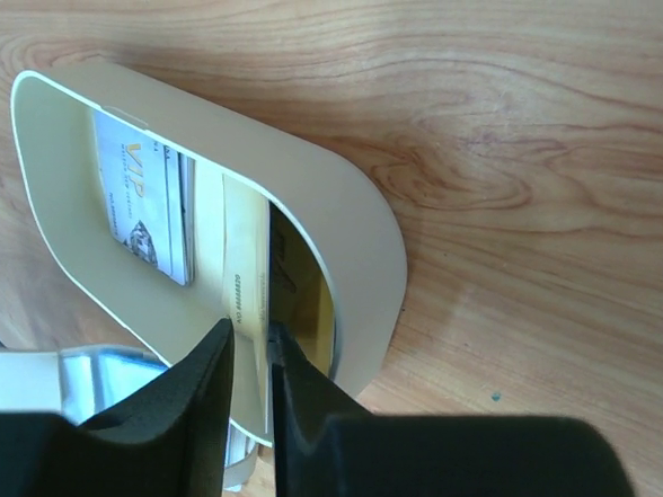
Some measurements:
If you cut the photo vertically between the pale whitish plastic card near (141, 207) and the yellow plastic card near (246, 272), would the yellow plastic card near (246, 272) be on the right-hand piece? yes
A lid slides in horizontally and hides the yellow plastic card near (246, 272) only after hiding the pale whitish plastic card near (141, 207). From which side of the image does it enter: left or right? left
